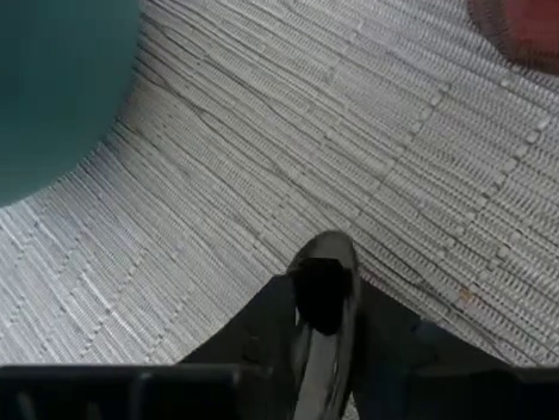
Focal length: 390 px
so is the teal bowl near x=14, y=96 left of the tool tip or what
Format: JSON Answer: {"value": true}
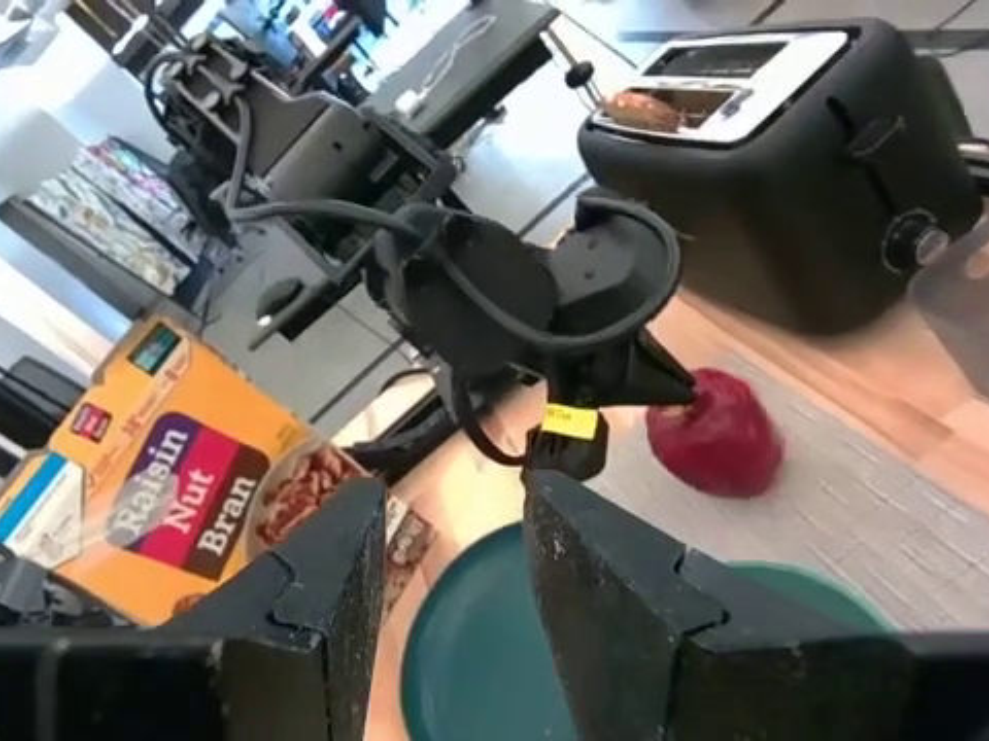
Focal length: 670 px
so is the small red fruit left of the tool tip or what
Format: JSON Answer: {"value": false}
